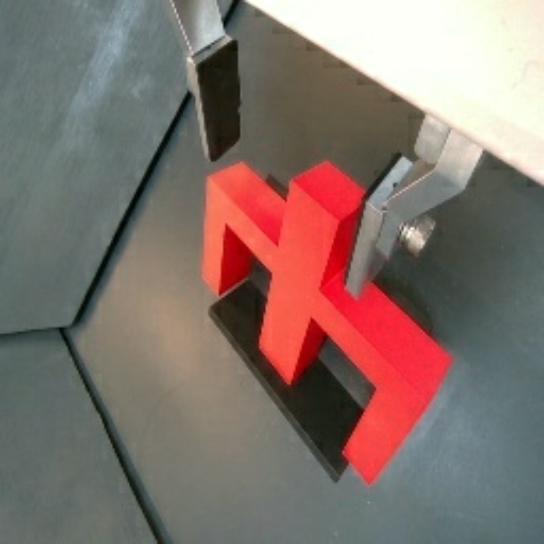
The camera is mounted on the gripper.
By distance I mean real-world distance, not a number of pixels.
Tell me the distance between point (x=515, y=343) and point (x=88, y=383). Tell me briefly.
Roughly 364mm.
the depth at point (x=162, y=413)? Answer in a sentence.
The depth is 293mm.
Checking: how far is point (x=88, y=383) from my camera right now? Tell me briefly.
Close to 338mm.
